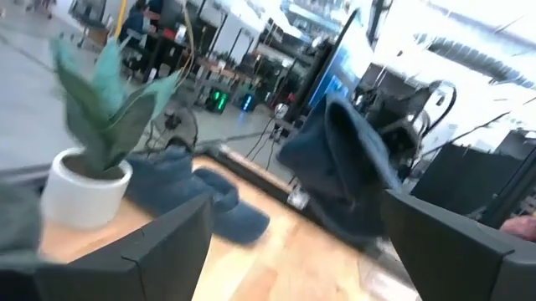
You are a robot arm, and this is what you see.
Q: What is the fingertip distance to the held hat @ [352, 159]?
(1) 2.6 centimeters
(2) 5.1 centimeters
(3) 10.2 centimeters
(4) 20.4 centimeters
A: 4
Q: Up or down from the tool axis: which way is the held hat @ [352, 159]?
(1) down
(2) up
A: 1
